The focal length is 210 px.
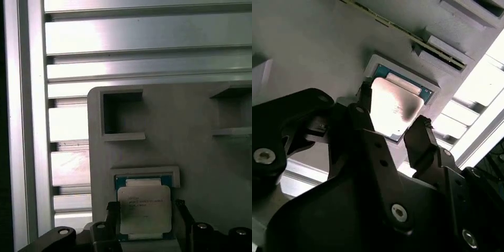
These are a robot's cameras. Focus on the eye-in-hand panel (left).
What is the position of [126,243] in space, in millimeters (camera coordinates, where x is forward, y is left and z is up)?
(167, 0, -95)

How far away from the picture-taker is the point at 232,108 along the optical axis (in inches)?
7.08

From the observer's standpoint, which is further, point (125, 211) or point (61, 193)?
point (61, 193)

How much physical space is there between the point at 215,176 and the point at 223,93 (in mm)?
72

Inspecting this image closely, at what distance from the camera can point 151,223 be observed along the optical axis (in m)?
0.16

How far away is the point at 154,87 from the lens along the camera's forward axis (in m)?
0.18

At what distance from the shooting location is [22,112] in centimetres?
19.3

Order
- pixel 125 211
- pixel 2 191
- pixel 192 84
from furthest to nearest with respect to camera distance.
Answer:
pixel 2 191 → pixel 192 84 → pixel 125 211

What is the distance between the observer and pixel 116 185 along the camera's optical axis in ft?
0.55

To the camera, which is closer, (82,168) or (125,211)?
(125,211)

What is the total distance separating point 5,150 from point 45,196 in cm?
96.8

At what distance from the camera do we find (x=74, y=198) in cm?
19.0

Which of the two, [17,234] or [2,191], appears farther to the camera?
[2,191]

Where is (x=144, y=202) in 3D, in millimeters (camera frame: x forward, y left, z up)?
(160, -14, -59)

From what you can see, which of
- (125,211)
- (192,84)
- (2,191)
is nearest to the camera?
(125,211)

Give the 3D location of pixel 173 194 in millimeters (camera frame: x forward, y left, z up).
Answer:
(177, -40, -59)

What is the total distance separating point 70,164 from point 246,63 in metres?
0.19

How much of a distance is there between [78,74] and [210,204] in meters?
0.17

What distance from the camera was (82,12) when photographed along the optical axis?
195 mm

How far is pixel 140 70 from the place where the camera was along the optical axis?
0.19 m

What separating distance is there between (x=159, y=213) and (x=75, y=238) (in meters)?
0.08

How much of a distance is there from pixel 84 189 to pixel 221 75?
0.537 feet

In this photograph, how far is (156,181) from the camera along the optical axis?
16.7cm
